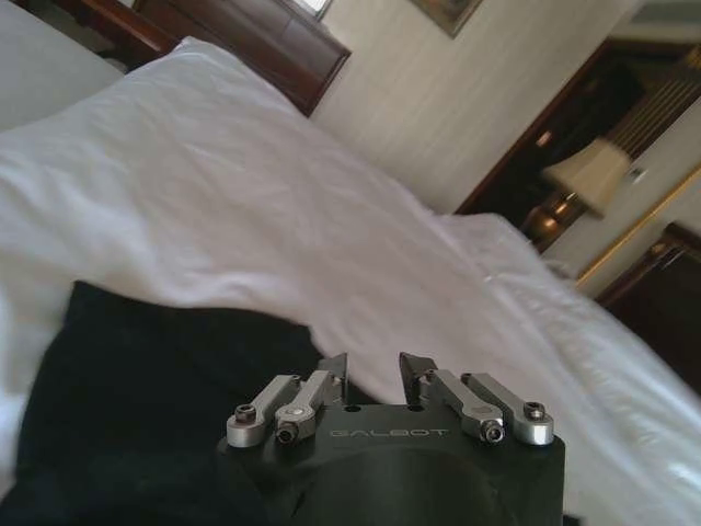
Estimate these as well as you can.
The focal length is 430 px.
The range from the camera to the black fabric located at (141,396) is 27.3 centimeters.
From where the picture was taken, pixel (548,107) is about 339.9 centimeters away.
Given pixel (631,35) and pixel (237,46), the farther one from the lens is pixel (631,35).
Of pixel (114,491) and pixel (555,401), the camera is farther from pixel (555,401).
Seen from the camera, pixel (678,454) lies further off than pixel (239,308) by about 43.0 centimeters.
As the crow flies, the black fabric located at (141,396) to pixel (678,454) is 95.6 centimeters.
